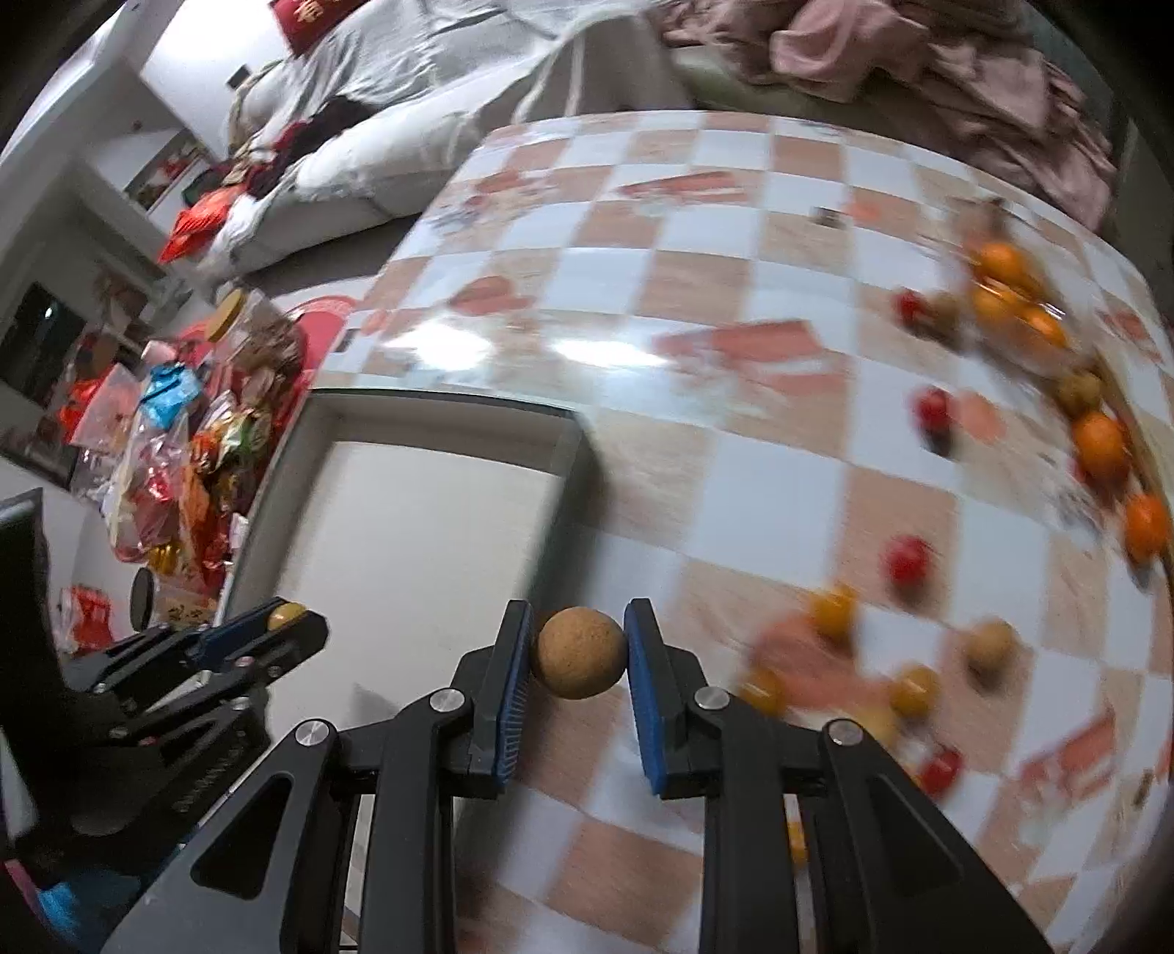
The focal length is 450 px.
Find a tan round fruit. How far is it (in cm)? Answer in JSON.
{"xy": [580, 647], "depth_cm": 10.7}
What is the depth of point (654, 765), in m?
0.07
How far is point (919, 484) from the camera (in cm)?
17.0
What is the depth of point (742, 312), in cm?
22.8
